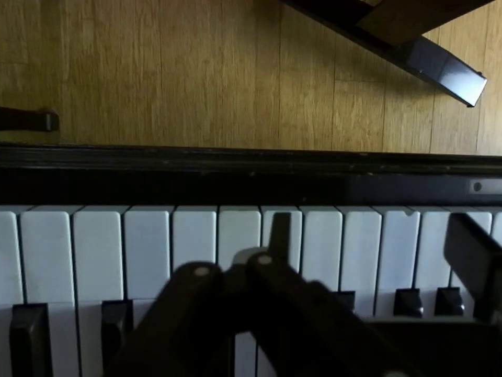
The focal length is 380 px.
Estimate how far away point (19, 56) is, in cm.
83.6
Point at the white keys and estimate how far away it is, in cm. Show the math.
Location: (360, 241)
Opposite edges: (342, 261), (377, 264)
Size in pixels = √((377 - 342)² + (264 - 261)²) = 35 px
True size ≈ 2.1 cm
Depth = focal length · true size / size in pixels = 380 · 2.1 / 35 = 22.8 cm
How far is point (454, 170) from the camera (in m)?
0.25
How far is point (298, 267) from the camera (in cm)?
21.5
